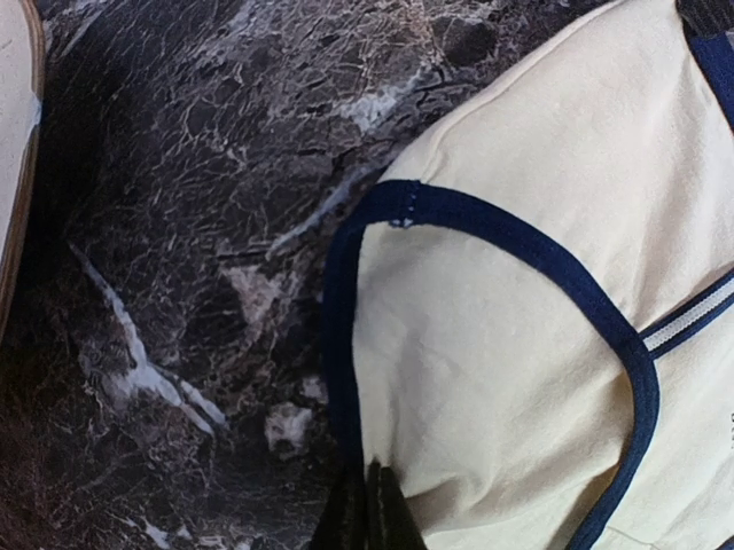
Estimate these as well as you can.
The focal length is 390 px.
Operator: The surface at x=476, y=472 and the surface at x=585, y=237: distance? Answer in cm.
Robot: 6.5 cm
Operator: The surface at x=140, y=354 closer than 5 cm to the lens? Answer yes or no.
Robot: no
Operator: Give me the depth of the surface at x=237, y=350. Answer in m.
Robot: 0.094 m
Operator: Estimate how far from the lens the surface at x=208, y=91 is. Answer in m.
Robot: 0.092 m
